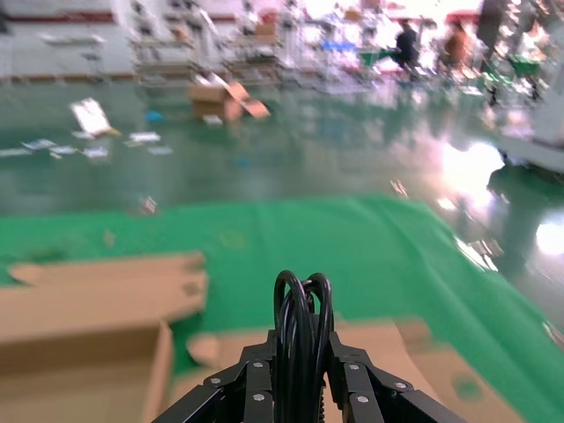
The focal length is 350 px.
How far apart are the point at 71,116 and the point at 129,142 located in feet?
5.011

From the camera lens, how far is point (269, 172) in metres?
2.955

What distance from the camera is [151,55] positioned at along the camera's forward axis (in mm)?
6031

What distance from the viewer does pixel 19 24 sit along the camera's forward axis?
5.918 m

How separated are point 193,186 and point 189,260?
214.5cm

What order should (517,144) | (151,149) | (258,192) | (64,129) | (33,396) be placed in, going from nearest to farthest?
(33,396)
(258,192)
(517,144)
(151,149)
(64,129)

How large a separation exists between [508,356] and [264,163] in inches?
110.29

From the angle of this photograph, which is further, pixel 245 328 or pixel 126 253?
pixel 126 253

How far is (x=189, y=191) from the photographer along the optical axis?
8.457ft

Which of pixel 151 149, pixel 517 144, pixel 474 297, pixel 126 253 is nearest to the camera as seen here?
pixel 474 297

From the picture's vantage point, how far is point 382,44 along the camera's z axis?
230.16 inches

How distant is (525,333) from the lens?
1.494 feet

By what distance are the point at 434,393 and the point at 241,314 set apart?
0.261 meters

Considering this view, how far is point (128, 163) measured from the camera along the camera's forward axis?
3068 millimetres

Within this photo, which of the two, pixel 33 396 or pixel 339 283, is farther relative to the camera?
pixel 339 283

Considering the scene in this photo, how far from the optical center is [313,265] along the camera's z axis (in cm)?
59.3

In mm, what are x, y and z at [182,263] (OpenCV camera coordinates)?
(-173, 86, 592)

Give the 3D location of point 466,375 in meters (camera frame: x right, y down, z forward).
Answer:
(0.193, 0.172, 0.362)

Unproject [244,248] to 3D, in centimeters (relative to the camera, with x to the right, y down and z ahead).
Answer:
(-7.3, 6.3, 64.0)

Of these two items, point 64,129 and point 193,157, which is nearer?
point 193,157

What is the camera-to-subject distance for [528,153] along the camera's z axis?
9.009 feet

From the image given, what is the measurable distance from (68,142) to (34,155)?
1.377 ft

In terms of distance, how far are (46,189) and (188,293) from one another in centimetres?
269.5
